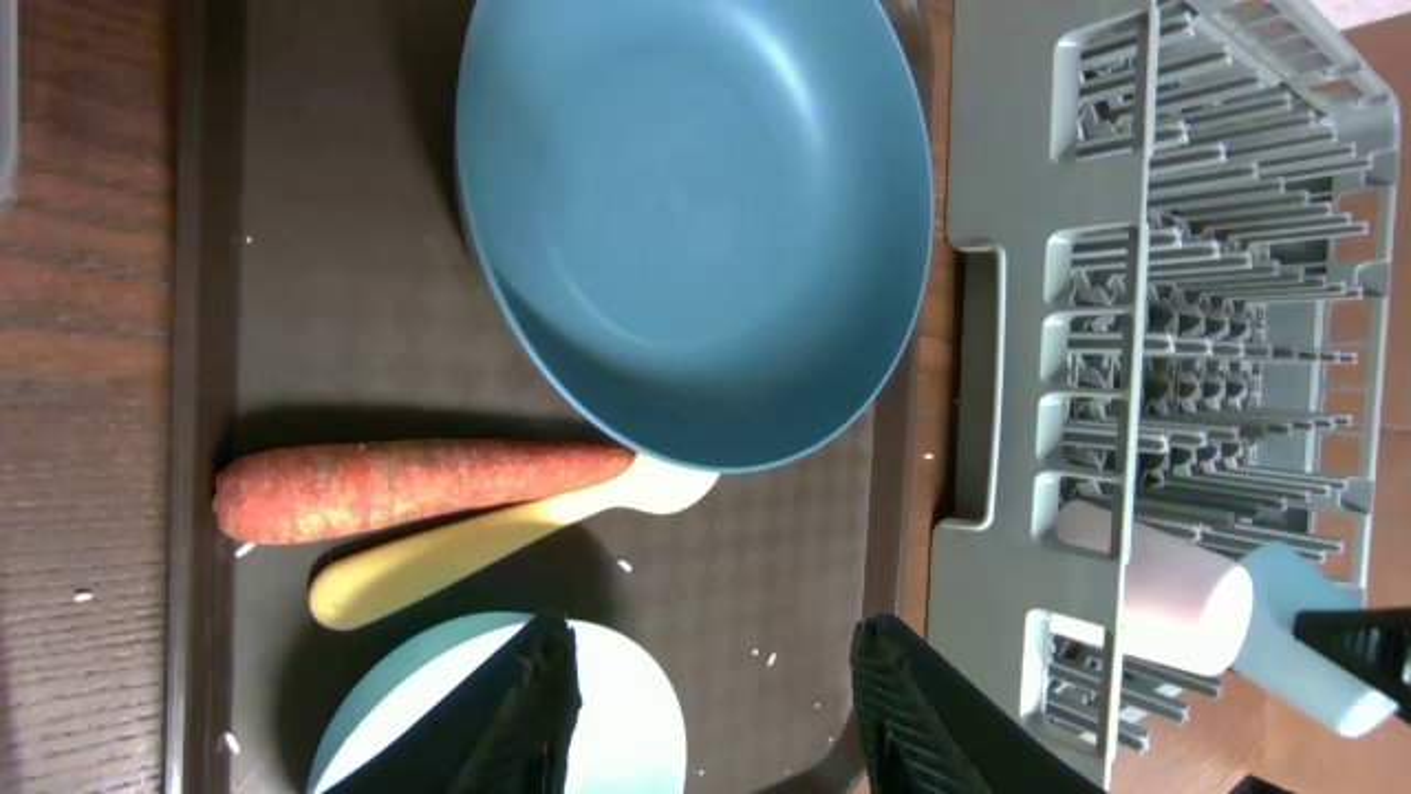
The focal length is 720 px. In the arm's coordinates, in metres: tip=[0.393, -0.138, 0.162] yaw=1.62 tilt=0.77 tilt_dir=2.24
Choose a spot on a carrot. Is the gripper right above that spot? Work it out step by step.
Carrot: at (300, 495)
Where the gripper would land: (405, 495)
Gap right in the picture ≈ -0.027 m
Gap up in the picture ≈ 0.003 m
Picture right, in the arm's axes = (cos(yaw), sin(yaw)) = (cos(1.62), sin(1.62)) = (-0.049, 0.999)
Picture up, in the arm's axes = (-sin(yaw), cos(yaw)) = (-0.999, -0.049)
Move = gap right · picture right + gap up · picture up = -0.027 · (-0.049, 0.999) + 0.003 · (-0.999, -0.049) = (-0.002, -0.027) m
New position = tip + move = (0.393, -0.138) + (-0.002, -0.027) = (0.391, -0.165) m
Length of the move = √((-0.002)² + (-0.027)²) = 0.027 m
Lined up (within 0.02 m)? 0.027 ≥ 0.02, so no
